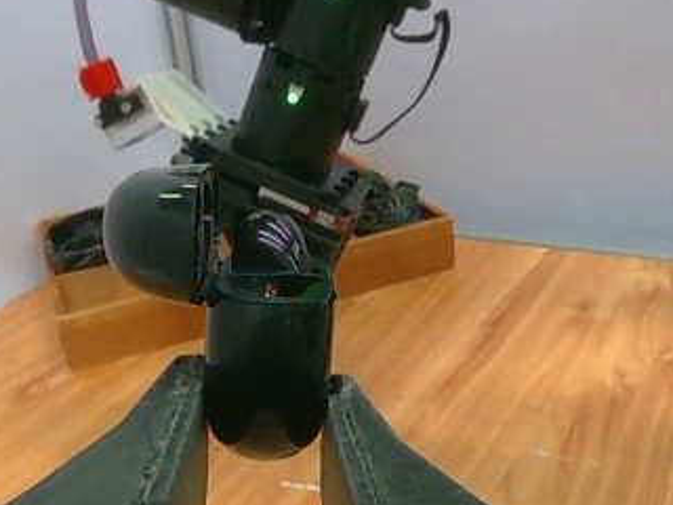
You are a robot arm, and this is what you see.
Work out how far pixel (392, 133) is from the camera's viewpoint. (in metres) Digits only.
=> 0.910
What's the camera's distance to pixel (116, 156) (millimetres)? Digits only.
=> 932
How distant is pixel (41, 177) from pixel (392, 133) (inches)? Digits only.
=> 14.9
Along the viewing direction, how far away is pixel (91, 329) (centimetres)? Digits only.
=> 63.6
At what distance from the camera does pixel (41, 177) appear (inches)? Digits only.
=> 33.0
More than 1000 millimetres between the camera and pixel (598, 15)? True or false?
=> False.
